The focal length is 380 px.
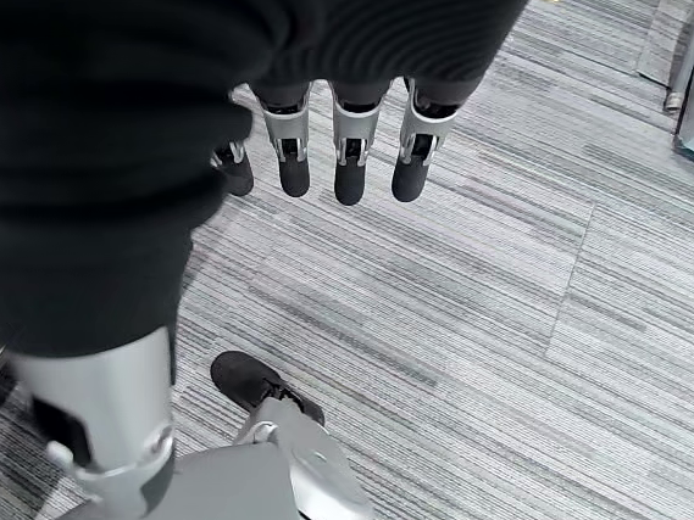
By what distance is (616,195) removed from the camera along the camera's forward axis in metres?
0.701

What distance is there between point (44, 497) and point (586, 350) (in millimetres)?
797

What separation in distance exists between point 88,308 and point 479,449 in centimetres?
59.4

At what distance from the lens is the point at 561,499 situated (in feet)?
1.728

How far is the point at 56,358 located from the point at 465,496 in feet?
1.933

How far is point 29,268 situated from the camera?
0.054 meters

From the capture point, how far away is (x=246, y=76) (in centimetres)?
6.5

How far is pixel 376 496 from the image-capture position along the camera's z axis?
50.6 cm

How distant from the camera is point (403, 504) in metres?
0.505

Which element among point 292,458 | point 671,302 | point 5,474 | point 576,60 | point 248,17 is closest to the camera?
point 248,17

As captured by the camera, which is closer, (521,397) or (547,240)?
(521,397)

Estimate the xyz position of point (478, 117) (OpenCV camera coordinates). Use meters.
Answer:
(0.242, -0.263, 0.747)

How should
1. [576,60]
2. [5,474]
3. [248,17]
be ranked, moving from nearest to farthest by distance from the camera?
[248,17] < [5,474] < [576,60]

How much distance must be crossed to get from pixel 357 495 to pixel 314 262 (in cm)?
39.3

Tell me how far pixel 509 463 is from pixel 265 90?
0.594 metres

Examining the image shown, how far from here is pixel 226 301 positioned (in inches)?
23.15

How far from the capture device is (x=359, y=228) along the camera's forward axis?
652mm

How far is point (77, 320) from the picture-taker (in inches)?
2.34

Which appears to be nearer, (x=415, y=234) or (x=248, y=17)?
(x=248, y=17)

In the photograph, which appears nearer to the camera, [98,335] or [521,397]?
[98,335]

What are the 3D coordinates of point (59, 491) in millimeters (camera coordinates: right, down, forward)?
(-385, 310, 470)

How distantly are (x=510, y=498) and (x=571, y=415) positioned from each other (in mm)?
149

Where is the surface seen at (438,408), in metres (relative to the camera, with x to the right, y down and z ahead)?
(0.133, 0.217, 0.556)
